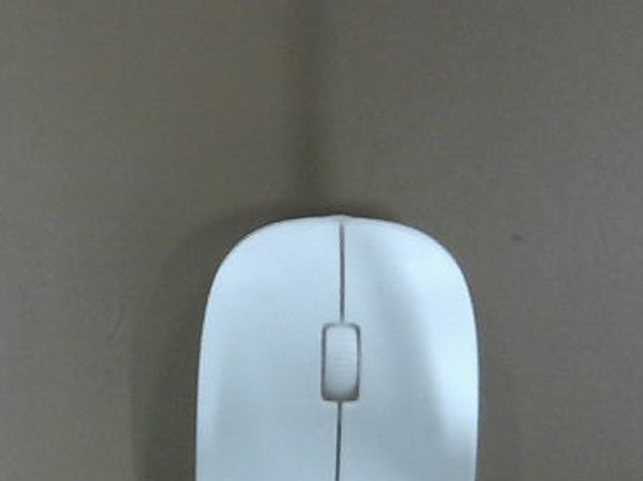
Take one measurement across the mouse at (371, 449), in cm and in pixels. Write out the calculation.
True size ≈ 6.0 cm
Endpoints: (195, 446), (475, 451)
Size in pixels = sqrt((475 - 195)^2 + (451 - 446)^2) = 280 px
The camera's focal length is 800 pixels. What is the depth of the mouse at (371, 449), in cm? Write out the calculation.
Depth = focal length * true size / size in pixels = 800 * 6.0 / 280 = 17.1 cm
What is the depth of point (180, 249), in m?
0.18
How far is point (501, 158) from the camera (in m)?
0.17
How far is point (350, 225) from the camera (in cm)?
16.7
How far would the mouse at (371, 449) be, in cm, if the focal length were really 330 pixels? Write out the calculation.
Depth = focal length * true size / size in pixels = 330 * 6.0 / 280 = 7.1 cm
